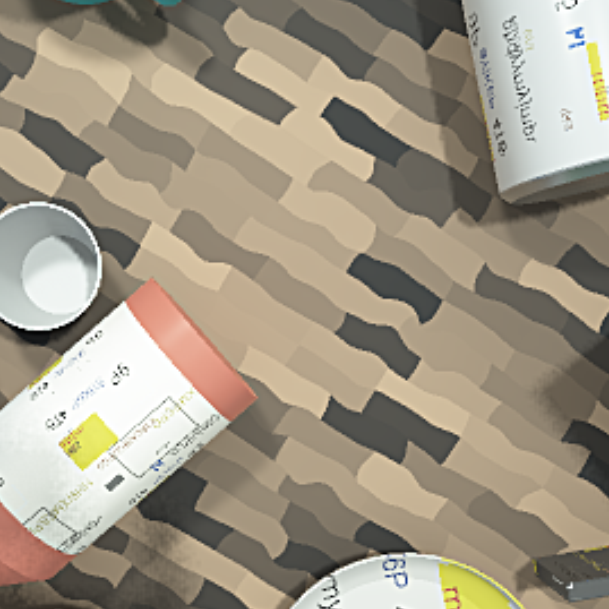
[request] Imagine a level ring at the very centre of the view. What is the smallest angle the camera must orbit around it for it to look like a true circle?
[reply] Approx. 5°.
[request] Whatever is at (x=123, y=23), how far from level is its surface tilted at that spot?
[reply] Approx. 0°.
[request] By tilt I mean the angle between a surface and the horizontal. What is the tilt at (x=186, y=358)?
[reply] Approx. 4°.
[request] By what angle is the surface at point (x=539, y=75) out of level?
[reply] Approx. 43°.
